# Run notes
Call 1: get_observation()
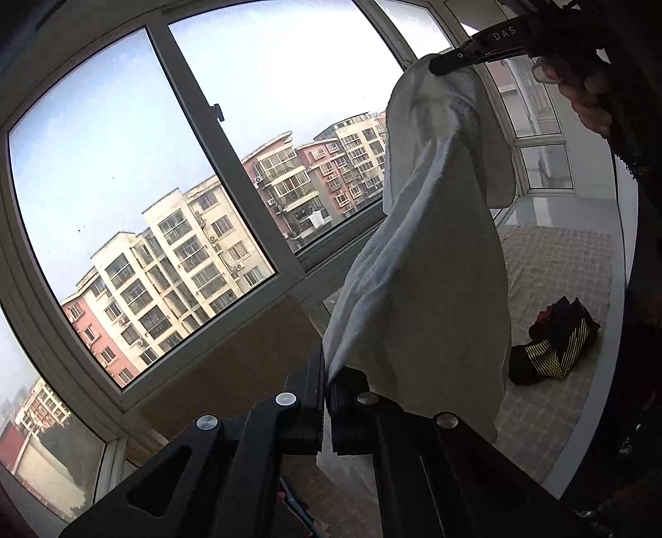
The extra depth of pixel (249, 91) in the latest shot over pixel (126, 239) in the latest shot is 9.3 centimeters.
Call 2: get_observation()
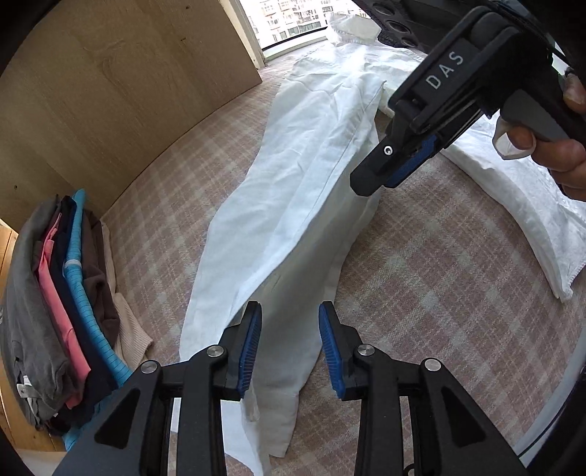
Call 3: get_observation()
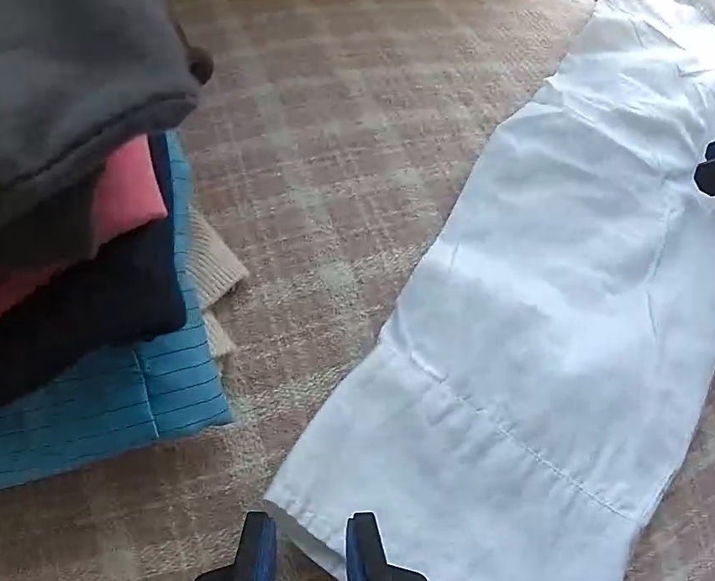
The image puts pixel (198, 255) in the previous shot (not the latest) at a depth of 21.2 centimeters.
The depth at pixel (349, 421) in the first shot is 7.3 centimeters.
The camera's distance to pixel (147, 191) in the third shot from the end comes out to 48.6 centimeters.
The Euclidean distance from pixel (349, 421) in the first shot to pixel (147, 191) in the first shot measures 66.5 centimeters.
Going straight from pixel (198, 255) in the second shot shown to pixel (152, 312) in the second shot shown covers 8.7 centimeters.
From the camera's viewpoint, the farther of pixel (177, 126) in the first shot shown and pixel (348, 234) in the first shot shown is pixel (348, 234) in the first shot shown.
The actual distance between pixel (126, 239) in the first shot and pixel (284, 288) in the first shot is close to 43.5 centimeters.
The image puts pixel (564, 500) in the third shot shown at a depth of 16.1 centimeters.
